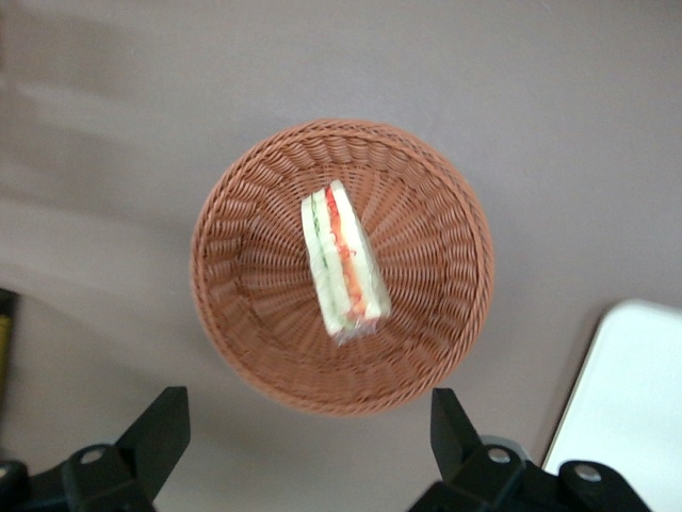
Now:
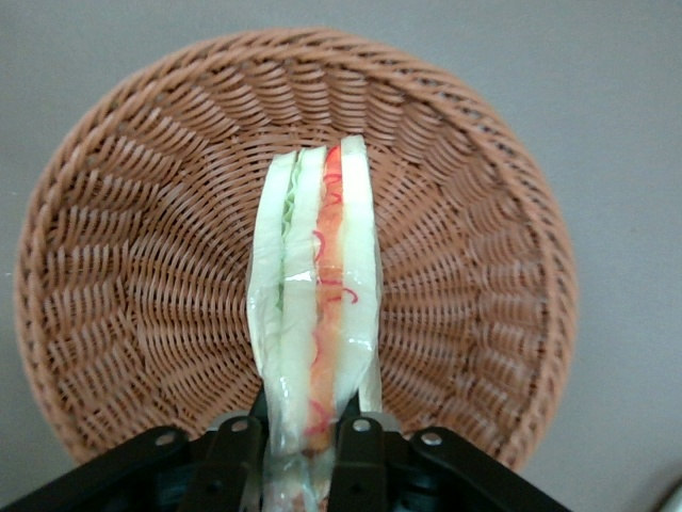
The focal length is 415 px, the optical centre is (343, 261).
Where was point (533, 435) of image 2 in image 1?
[484, 301]
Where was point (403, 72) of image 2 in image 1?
[363, 130]
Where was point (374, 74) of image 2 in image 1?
[348, 135]
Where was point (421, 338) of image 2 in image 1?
[414, 267]
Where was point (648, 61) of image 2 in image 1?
[503, 75]
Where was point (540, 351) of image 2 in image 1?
[476, 254]
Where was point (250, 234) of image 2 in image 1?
[303, 233]
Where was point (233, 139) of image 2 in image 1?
[281, 183]
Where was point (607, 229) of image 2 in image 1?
[509, 176]
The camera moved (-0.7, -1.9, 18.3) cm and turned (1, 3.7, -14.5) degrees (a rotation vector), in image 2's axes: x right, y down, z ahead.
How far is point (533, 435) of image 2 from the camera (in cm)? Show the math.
Same point in image 1: (484, 301)
Lens distortion: small
Corrected for the turn = (484, 301) rotated by (-1, -3.7, 14.5) degrees = (440, 338)
Shift in y = 338 - 435 = -97 px
Pixels from centre = 338 - 261 = 77 px
Depth = (focal length × move down - pixels from centre × move ahead) / shift = (415 × (-1.9) - 77 × 18.3) / (-97) = (-788.5 - 1409.1) / (-97) = -2197.6 / (-97) = 22.7 cm
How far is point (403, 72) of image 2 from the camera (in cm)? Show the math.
Same point in image 1: (363, 130)
Lens distortion: small
Corrected for the turn = (363, 130) rotated by (-1, -3.7, 14.5) degrees = (367, 144)
Shift in y = 144 - 72 = 72 px
Pixels from centre = 144 - 261 = -117 px
Depth = (focal length × move down - pixels from centre × move ahead) / shift = (415 × (-1.9) - (-117) × 18.3) / 72 = (-788.5 - (-2141.1)) / 72 = 1352.6 / 72 = 18.8 cm
